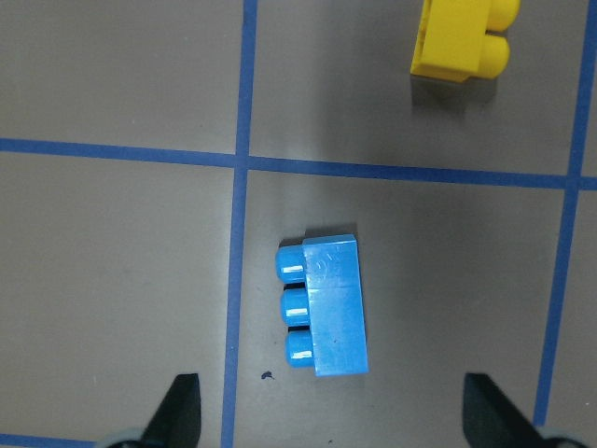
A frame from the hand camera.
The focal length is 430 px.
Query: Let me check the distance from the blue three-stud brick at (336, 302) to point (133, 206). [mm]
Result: 158 millimeters
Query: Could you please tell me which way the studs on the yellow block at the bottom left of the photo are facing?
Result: The yellow block is actually at the top right of the photo, and its studs face right.
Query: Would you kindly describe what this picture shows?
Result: A blue toy brick and a partly visible yellow one rest on a greyish surface marked with blue lines, with dark gripper tips at the bottom edge.
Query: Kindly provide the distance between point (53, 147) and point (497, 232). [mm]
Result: 315 millimeters
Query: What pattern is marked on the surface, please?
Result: A grid of blue lines
